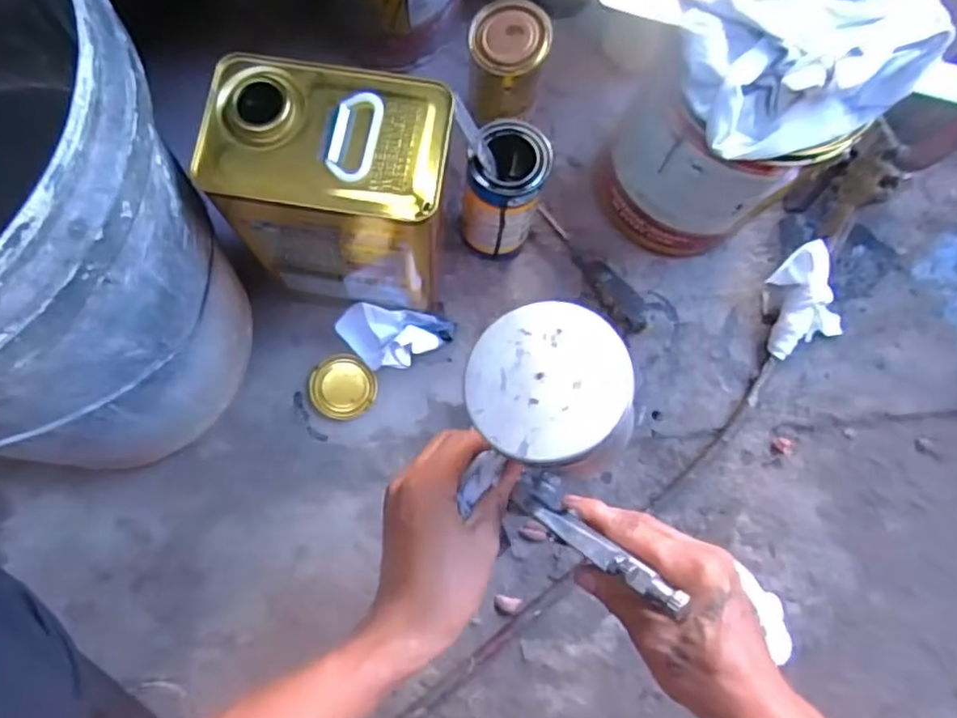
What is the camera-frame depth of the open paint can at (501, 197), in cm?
61.3
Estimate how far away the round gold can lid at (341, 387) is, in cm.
64.0
